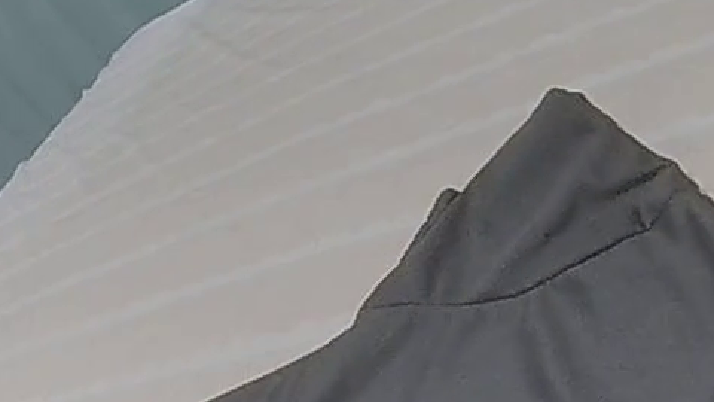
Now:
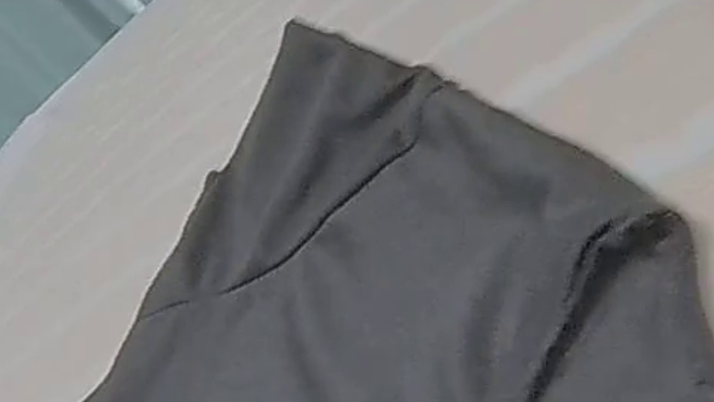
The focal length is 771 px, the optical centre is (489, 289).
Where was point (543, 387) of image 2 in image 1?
out of view
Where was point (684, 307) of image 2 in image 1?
out of view
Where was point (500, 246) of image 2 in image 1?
out of view
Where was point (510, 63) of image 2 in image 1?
out of view
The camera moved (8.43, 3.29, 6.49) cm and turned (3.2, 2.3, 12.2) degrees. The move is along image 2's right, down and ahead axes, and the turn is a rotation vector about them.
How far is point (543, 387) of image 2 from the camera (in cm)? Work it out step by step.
Same point in image 1: out of view, so can't triangulate
Depth by eye ≈ 18.3 cm
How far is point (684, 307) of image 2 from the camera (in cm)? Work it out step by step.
Same point in image 1: out of view, so can't triangulate
Depth by eye ≈ 17.2 cm
